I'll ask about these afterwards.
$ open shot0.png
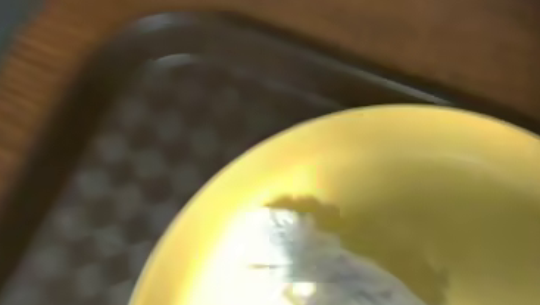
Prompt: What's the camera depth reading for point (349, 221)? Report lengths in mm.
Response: about 167 mm

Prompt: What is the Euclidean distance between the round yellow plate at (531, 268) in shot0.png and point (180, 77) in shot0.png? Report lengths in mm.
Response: about 156 mm

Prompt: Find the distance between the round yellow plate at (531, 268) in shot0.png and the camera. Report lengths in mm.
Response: about 148 mm

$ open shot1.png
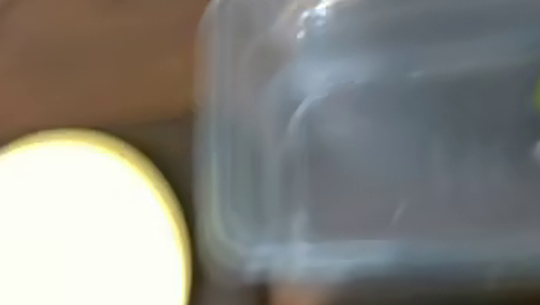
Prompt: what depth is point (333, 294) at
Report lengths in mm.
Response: about 316 mm

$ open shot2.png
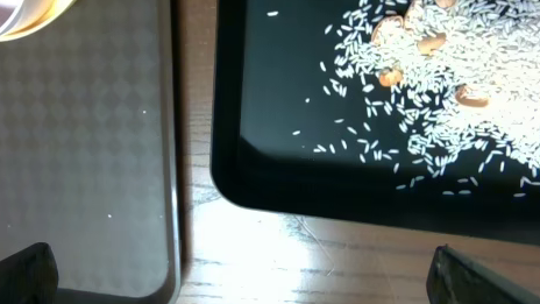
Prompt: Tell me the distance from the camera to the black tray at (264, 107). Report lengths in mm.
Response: about 256 mm

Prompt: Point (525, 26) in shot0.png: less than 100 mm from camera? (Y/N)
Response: N

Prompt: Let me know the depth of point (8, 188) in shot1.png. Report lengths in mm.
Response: about 376 mm

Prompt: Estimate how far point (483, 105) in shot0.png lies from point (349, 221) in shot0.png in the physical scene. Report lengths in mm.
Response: about 70 mm

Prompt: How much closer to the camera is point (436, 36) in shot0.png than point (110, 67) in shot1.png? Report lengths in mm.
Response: 213 mm

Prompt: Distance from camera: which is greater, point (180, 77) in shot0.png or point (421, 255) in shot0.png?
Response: point (180, 77) in shot0.png

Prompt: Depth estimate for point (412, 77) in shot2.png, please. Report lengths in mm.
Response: about 241 mm

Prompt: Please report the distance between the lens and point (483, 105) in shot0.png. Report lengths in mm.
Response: about 177 mm

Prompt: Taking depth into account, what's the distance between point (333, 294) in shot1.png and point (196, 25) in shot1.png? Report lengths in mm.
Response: about 198 mm

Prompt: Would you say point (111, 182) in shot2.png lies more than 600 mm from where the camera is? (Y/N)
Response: N

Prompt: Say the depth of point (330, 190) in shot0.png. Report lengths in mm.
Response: about 170 mm

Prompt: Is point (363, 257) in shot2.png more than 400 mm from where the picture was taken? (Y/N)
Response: N

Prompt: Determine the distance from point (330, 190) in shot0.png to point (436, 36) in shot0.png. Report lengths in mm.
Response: about 79 mm

